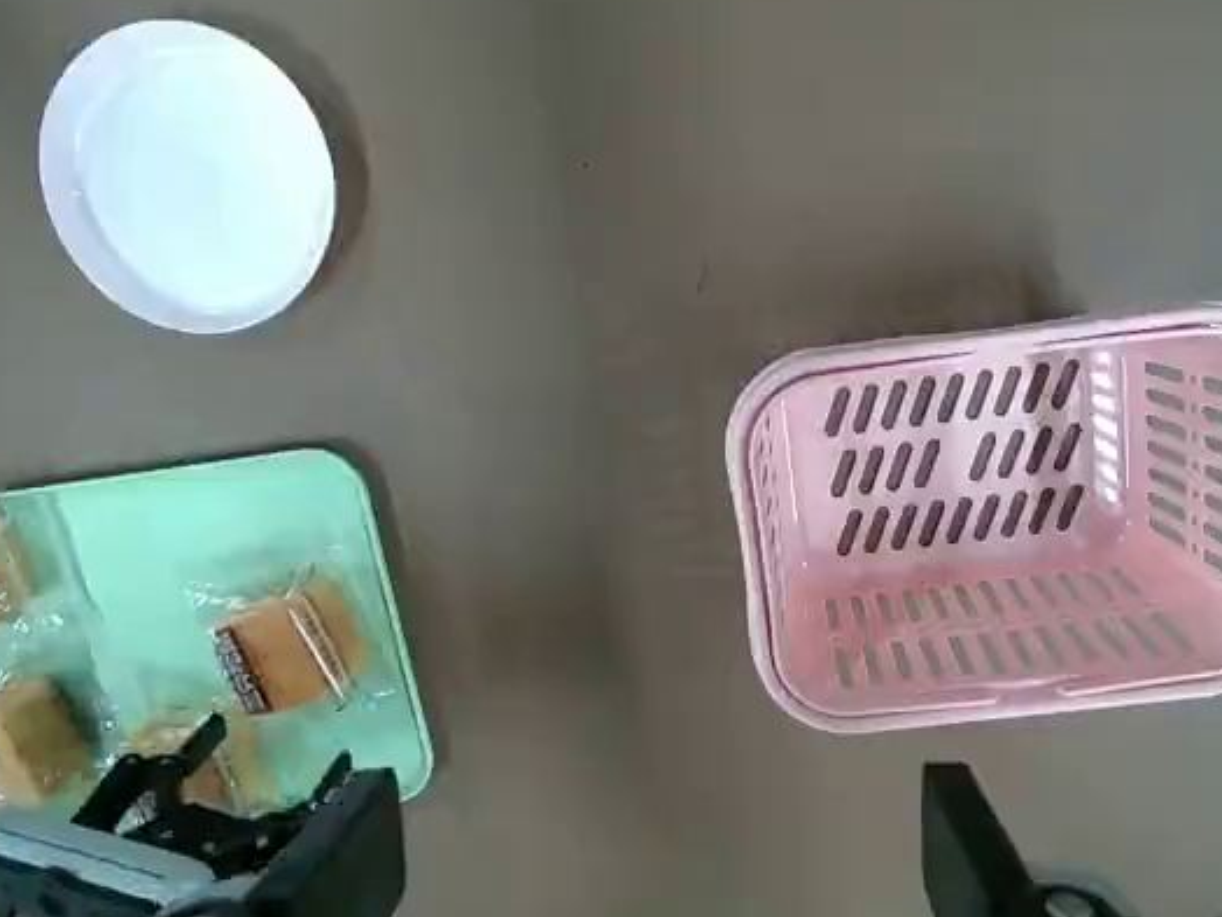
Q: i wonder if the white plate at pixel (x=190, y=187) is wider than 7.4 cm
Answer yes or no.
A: Yes
